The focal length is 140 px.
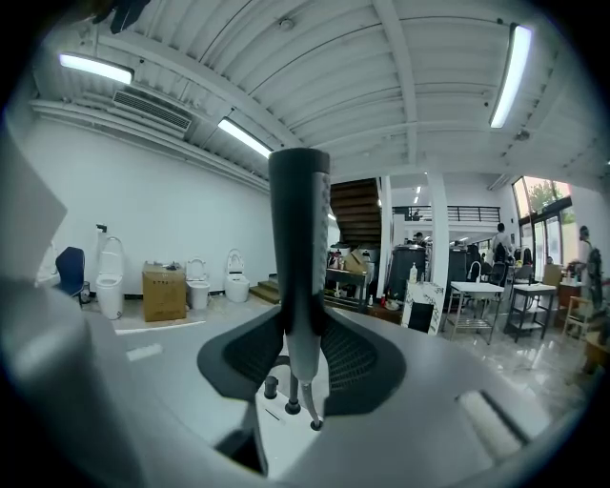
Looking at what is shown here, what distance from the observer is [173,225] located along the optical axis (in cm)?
203.2

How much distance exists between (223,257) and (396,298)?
11.343ft

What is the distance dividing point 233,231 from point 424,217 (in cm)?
881.7

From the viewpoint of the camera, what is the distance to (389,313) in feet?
6.358

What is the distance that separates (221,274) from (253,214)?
1607 mm

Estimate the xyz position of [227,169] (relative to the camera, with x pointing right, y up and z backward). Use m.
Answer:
(-1.488, 1.368, -2.470)

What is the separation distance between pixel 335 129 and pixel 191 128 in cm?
239.3

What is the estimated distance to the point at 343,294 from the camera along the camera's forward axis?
249.4 cm

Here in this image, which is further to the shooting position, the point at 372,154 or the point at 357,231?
the point at 357,231

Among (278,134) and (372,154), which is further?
(372,154)

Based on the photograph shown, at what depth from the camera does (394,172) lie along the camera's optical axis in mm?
2279

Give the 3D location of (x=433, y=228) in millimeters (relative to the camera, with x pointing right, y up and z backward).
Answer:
(2013, 165, -1780)

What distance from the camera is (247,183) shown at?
313.0 centimetres

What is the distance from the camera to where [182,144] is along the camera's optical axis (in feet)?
5.416

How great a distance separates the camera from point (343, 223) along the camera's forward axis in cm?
430.8

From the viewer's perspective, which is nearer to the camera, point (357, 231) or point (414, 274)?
point (414, 274)

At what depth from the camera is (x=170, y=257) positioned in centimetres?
198.2

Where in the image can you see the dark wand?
[297,220]
